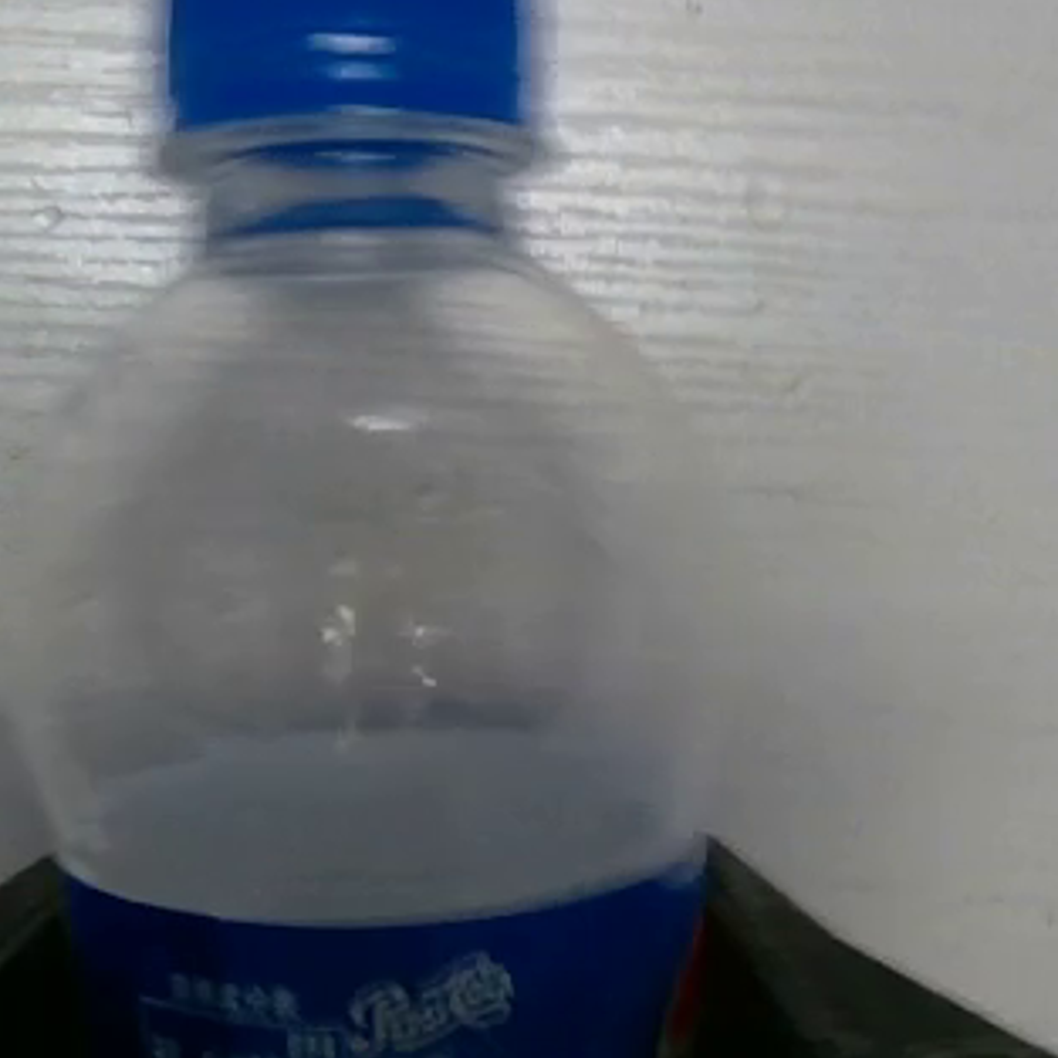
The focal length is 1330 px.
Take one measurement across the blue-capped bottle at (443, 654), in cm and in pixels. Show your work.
Real span ≈ 7.4 cm
Edges: (21, 654), (698, 654)
Apparent span = 698 − 21 = 677 px
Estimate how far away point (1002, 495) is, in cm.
14.9
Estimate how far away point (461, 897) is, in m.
0.099
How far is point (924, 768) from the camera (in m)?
0.156
